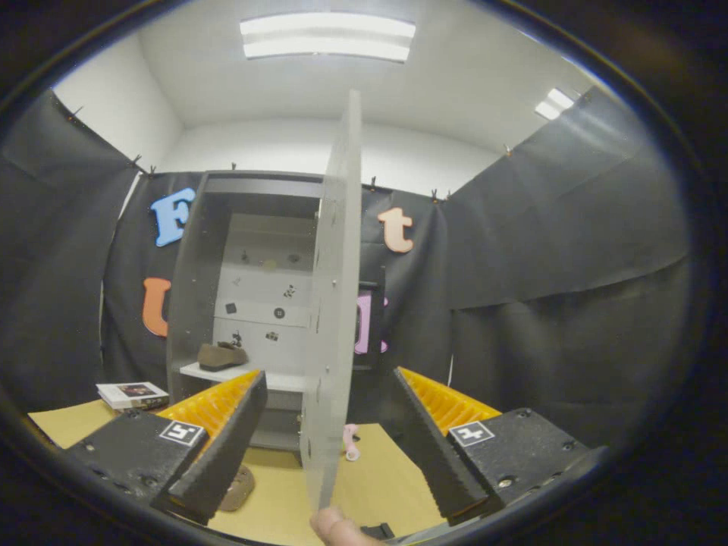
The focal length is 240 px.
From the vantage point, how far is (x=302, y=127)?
1647mm

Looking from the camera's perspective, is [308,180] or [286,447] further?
[308,180]

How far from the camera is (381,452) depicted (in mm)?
613

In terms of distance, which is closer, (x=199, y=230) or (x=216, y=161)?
(x=199, y=230)

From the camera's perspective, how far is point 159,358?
0.729 metres

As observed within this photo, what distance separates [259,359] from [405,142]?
1.979m

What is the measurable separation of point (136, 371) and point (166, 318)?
38.4 centimetres

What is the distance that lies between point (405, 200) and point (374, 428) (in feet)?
4.254

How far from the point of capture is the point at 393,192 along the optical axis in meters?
1.273

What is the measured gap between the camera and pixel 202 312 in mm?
627

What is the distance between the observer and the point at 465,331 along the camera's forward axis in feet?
3.412

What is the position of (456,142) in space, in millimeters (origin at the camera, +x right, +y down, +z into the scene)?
(958, -1425, 1902)

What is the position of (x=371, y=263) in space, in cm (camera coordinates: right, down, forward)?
(3.8, -5.0, 113.8)

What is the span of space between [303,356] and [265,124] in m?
2.066

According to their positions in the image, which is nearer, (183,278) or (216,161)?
(183,278)

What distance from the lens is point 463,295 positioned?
1085 mm

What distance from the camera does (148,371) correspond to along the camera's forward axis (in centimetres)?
68.8

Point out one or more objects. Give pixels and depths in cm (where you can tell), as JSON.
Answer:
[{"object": "book", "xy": [133, 394]}, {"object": "mat", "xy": [379, 478]}, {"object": "grey shoe cabinet", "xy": [196, 273], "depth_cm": 57.3}, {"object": "brown shoe", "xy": [221, 355], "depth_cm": 53.5}]
